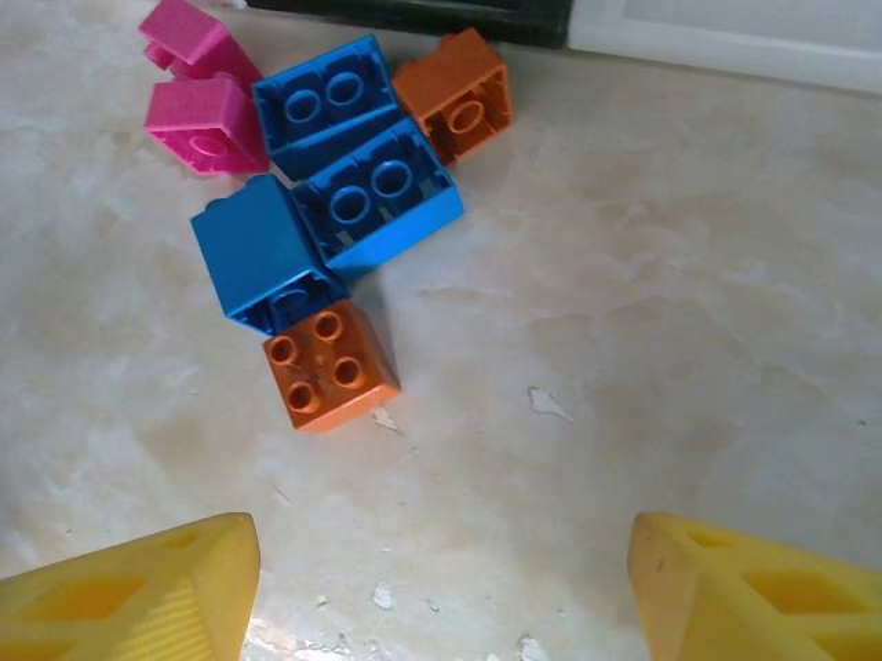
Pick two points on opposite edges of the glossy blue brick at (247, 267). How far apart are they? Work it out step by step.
Actual size ≈ 3.3 cm
Endpoints: (215, 286), (307, 233)
Size in the image = √((307 - 215)² + (286 - 233)²) = 106 px
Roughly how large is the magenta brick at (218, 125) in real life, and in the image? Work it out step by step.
Actual size ≈ 3.8 cm
Endpoints: (149, 132), (258, 122)
Size in the image = √((258 - 149)² + (132 - 122)²) = 109 px
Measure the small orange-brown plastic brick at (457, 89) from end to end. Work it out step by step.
Actual size ≈ 3.6 cm
Endpoints: (432, 53), (491, 138)
Size in the image = √((491 - 432)² + (138 - 53)²) = 103 px
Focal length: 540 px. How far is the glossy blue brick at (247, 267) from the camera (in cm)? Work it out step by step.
Distance = focal length · actual size / size in the image = 540 · 3.3 / 106 = 16.8 cm
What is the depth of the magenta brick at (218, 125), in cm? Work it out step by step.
Distance = focal length · actual size / size in the image = 540 · 3.8 / 109 = 18.8 cm
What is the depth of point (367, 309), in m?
0.190
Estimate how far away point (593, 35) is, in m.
0.161
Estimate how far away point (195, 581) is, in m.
0.071
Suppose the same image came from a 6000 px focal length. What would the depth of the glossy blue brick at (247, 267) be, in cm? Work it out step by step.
Distance = focal length · actual size / size in the image = 6000 · 3.3 / 106 = 186.8 cm
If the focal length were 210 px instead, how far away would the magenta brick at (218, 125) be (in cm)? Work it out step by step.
Distance = focal length · actual size / size in the image = 210 · 3.8 / 109 = 7.3 cm
